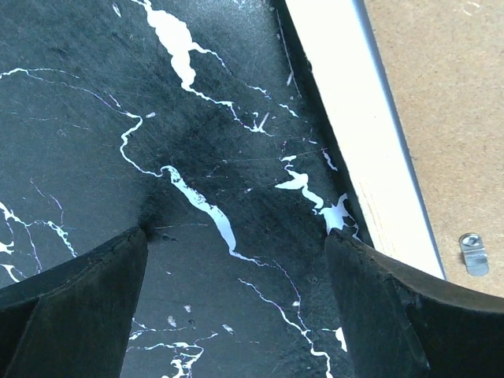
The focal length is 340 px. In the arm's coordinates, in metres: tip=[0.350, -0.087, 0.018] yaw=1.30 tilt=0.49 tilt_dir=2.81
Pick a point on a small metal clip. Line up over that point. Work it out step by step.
Small metal clip: at (472, 248)
Where the gripper would land: (234, 231)
Error right in the image ≈ 0.108 m
Error up in the image ≈ -0.008 m
Image right, in the arm's axes = (cos(yaw), sin(yaw)) = (cos(1.30), sin(1.30)) = (0.267, 0.964)
Image up, in the arm's axes = (-sin(yaw), cos(yaw)) = (-0.964, 0.267)
Move = error right · image right + error up · image up = 0.108 · (0.267, 0.964) + (-0.008) · (-0.964, 0.267) = (0.037, 0.102) m
Target = tip + move = (0.350, -0.087) + (0.037, 0.102) = (0.387, 0.015) m
Distance to move = √(0.037² + 0.102²) = 0.109 m
Already lined up (within 0.02 m)? 0.109 ≥ 0.02, so no
